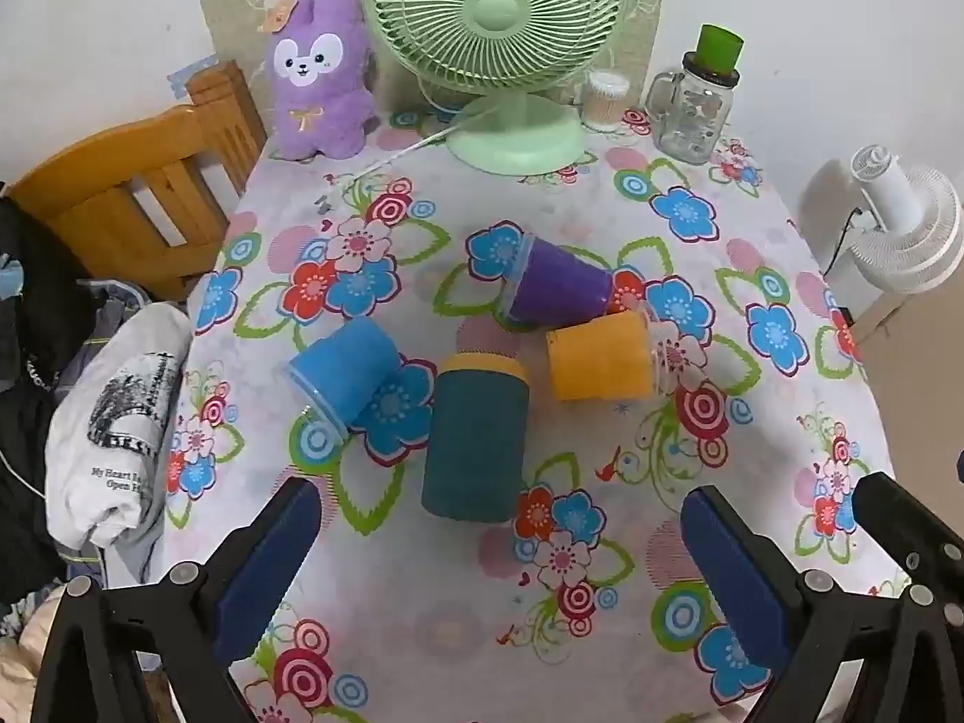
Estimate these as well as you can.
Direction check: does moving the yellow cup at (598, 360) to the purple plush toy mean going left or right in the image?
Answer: left
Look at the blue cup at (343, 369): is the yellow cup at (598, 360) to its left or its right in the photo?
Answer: right
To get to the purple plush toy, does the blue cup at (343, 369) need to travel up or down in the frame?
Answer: up
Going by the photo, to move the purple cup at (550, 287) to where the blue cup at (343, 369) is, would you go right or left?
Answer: left
